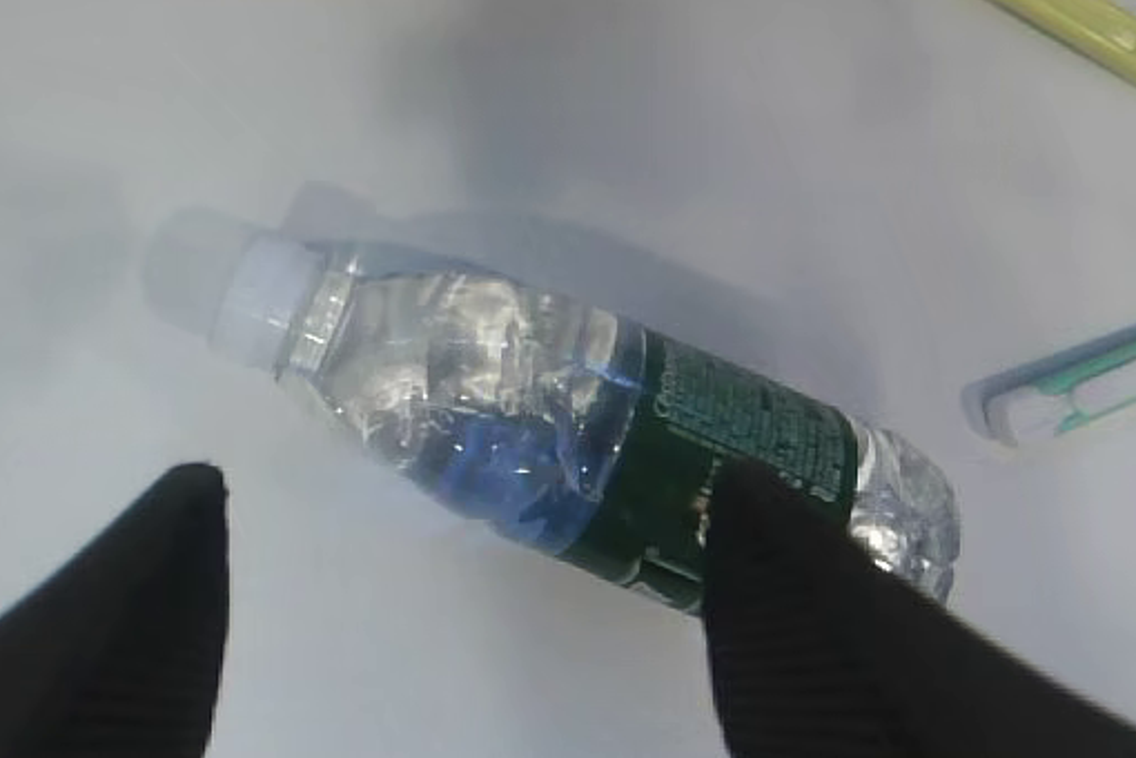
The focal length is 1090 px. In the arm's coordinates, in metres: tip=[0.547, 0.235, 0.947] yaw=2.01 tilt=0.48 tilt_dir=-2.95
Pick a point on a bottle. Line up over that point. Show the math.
Bottle: at (553, 420)
Where the gripper would land: (389, 443)
Gap right in the image ≈ 0.037 m
Gap up in the image ≈ 0.005 m
Image right, in the arm's axes = (cos(yaw), sin(yaw)) = (cos(2.01), sin(2.01)) = (-0.425, 0.905)
Image up, in the arm's axes = (-sin(yaw), cos(yaw)) = (-0.905, -0.425)
Move = gap right × image right + gap up × image up = 0.037 × (-0.425, 0.905) + 0.005 × (-0.905, -0.425) = (-0.020, 0.031) m
Target = tip + move = (0.547, 0.235) + (-0.020, 0.031) = (0.527, 0.266) m
Distance to move = √((-0.020)² + 0.031²) = 0.037 m
Lined up to begin with (within 0.02 m)? 0.037 ≥ 0.02, so no
